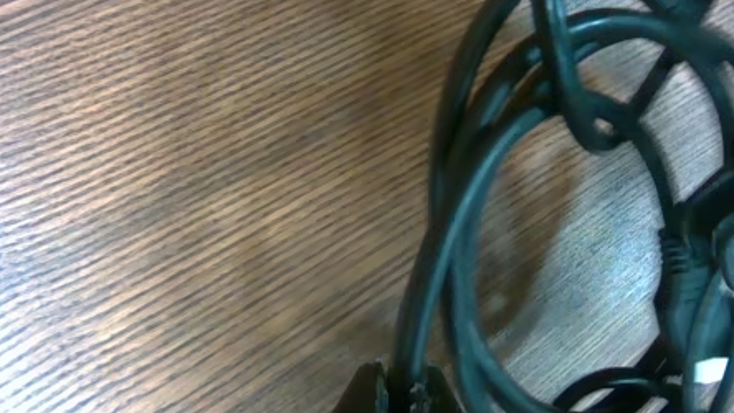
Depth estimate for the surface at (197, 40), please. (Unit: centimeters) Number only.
13.5
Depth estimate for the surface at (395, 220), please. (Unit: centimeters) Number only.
16.1
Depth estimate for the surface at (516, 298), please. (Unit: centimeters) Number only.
18.0
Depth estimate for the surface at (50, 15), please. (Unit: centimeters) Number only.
12.3
